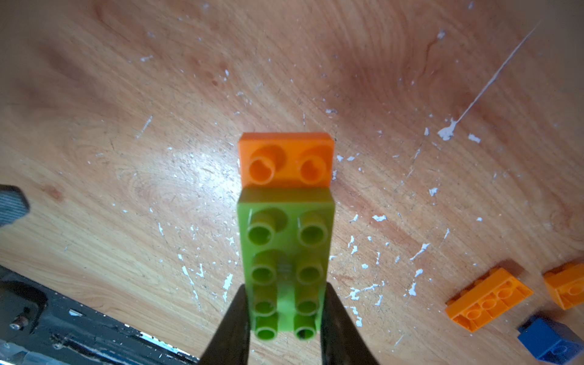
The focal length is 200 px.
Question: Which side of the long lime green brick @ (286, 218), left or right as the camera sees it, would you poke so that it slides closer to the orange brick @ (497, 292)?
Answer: Left.

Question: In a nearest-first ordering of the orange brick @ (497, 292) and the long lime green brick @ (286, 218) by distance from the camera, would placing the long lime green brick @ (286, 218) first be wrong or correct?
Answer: Correct.

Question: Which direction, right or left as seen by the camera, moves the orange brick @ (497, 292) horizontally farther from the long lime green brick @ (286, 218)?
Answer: Right.

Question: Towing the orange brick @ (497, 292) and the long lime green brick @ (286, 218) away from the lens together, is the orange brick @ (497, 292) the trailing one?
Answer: No.

